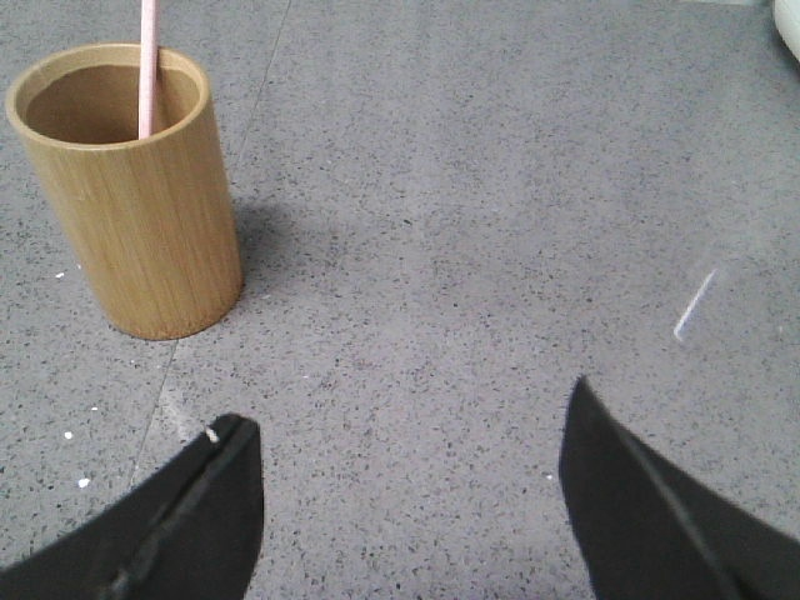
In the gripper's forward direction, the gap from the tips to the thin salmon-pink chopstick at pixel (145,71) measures 20.3 centimetres.
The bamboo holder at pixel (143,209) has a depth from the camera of 26.7 centimetres.
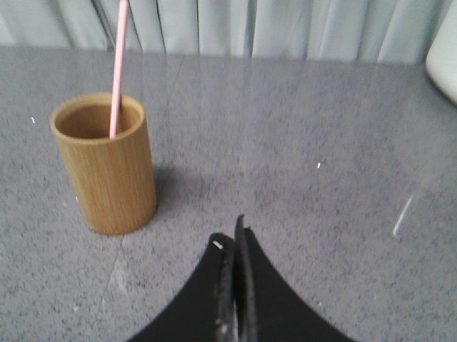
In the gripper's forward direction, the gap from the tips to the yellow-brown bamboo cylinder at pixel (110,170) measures 19.2 centimetres.
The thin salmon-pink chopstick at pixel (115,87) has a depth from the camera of 34.0 centimetres.
